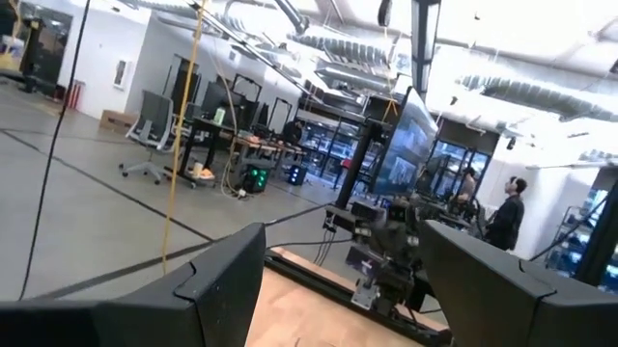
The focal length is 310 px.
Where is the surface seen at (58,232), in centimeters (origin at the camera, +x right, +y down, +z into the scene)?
(-171.8, 38.1, 210.0)

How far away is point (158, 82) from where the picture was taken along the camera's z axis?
18.036 feet

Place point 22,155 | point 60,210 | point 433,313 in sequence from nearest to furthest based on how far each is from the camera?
point 433,313
point 60,210
point 22,155

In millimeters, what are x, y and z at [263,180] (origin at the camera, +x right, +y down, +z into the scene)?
(-787, 64, 5101)

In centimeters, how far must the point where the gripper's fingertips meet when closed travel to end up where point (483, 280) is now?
4.8

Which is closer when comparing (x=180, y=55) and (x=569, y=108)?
(x=569, y=108)

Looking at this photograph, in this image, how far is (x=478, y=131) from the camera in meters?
4.880

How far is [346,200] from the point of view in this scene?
1.341 meters

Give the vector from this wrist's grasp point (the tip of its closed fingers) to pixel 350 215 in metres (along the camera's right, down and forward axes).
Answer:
(0.146, 0.138, 1.165)

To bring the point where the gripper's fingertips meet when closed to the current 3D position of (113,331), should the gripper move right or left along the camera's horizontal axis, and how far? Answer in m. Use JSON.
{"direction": "left", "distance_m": 0.034}

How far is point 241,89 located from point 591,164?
5.559 metres

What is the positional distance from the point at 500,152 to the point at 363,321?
16.316 feet

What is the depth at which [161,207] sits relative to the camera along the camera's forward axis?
317.0 centimetres

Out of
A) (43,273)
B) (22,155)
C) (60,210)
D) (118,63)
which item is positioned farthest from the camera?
(118,63)

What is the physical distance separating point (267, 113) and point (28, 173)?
3.405m

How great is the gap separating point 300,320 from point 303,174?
497.7 cm

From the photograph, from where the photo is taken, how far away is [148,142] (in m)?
3.692

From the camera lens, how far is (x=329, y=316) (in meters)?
0.739

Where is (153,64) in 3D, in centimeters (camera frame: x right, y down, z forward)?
(-278.3, -198.3, 545.5)

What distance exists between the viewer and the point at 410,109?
1.211 m

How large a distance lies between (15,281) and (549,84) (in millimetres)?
5060

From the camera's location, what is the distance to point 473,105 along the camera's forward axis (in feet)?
15.397

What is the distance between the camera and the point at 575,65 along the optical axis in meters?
3.504

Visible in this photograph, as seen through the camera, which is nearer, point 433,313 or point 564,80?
point 433,313

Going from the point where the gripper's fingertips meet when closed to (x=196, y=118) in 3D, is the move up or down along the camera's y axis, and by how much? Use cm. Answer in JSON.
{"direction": "up", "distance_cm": 79.3}

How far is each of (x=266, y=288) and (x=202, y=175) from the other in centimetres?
386.7

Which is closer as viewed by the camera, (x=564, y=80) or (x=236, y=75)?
(x=564, y=80)
